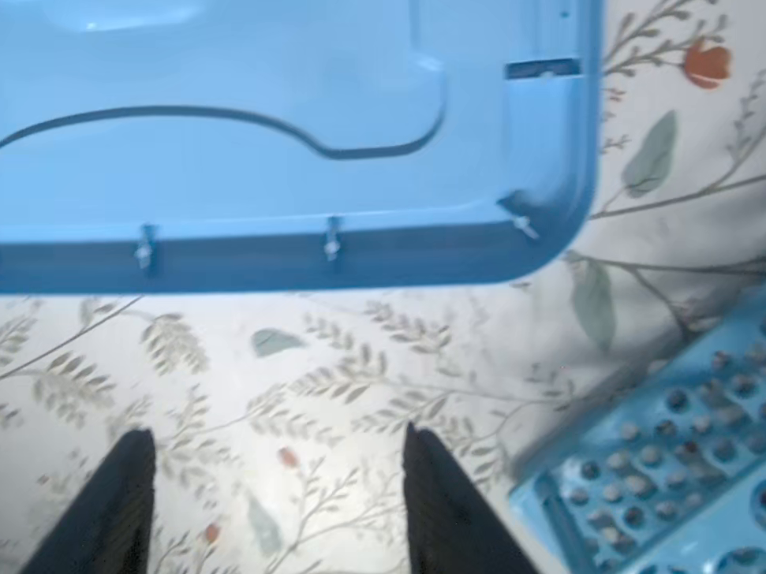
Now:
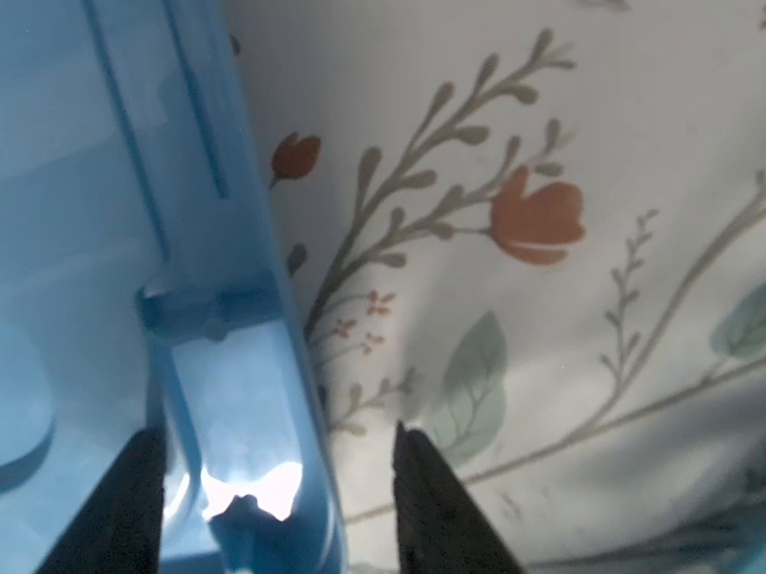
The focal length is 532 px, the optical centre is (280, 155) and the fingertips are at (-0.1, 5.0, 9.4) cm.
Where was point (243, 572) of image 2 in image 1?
[523, 218]
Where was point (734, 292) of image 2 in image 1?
out of view
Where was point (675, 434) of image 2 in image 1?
[762, 198]
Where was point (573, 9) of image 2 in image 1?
out of view
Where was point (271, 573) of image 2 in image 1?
[537, 223]
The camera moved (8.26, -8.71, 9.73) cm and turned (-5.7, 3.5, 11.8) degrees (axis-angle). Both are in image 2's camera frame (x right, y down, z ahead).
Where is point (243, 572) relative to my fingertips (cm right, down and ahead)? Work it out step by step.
Same point in image 1: (523, 218)
Lens distortion: small
With the camera's turn undone = (523, 218) rotated by (5.7, -3.5, -11.8) degrees = (487, 118)
Parallax in y = 118 - 572 = -454 px
Pixels from centre = 118 - 155 = -37 px
Depth = (focal length × move down - pixels from centre × move ahead) / parallax = (532 × (-8.71) - (-37) × 9.73) / (-454) = (-4633.72 - (-360.01)) / (-454) = -4273.71 / (-454) = 9.4 cm
Right of the camera ≈ -0.6 cm
Down from the camera ≈ 6.9 cm
Offset = (right, down, depth) - fingertips = (-0.6, 6.9, 9.4) - (-0.1, 5.0, 9.4) = (-0.5, 1.9, 0.0) cm
Would the fingertips close on that exact spot? maybe
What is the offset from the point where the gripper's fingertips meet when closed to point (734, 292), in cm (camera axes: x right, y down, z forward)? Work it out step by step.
Same point in image 1: out of view, so can't triangulate
Depth by eye ≈ 9.2 cm
Right of the camera ≈ 7.9 cm
Down from the camera ≈ 2.2 cm
Offset = (right, down, depth) - fingertips = (7.9, 2.2, 9.2) - (-0.1, 5.0, 9.4) = (8.0, -2.8, -0.2) cm
Would the fingertips close on that exact spot? no
